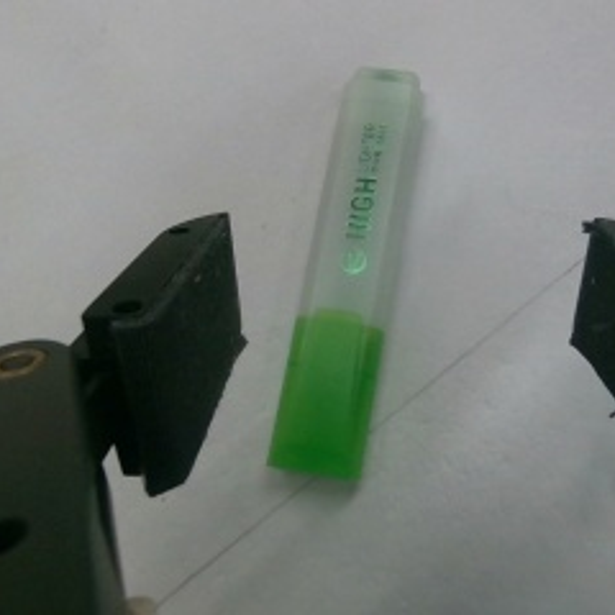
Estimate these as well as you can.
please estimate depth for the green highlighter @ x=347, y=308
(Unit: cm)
14.4 centimetres
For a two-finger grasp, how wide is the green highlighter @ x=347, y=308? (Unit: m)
0.023 metres
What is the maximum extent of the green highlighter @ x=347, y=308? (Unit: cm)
11.5 centimetres
